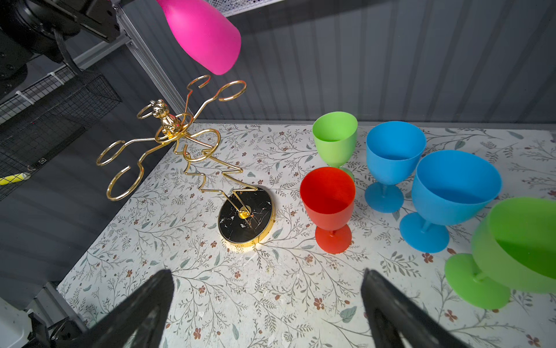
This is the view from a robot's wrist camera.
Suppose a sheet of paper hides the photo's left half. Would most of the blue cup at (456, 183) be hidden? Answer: no
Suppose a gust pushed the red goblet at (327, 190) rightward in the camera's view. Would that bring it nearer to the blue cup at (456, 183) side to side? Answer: yes
